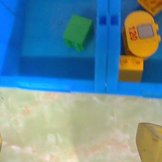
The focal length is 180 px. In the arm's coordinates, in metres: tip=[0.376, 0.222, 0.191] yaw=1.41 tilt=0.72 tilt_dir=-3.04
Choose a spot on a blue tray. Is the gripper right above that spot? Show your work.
Blue tray: pixel (55, 85)
Where the gripper would land: (94, 118)
Error right in the picture ≈ -0.042 m
Error up in the picture ≈ 0.043 m
Picture right, in the arm's axes = (cos(yaw), sin(yaw)) = (cos(1.41), sin(1.41)) = (0.160, 0.987)
Picture up, in the arm's axes = (-sin(yaw), cos(yaw)) = (-0.987, 0.160)
Move = error right × picture right + error up × picture up = -0.042 × (0.160, 0.987) + 0.043 × (-0.987, 0.160) = (-0.049, -0.035) m
Target = tip + move = (0.376, 0.222) + (-0.049, -0.035) = (0.327, 0.187) m
Length of the move = √((-0.049)² + (-0.035)²) = 0.060 m
Lined up (within 0.02 m)? 0.060 ≥ 0.02, so no
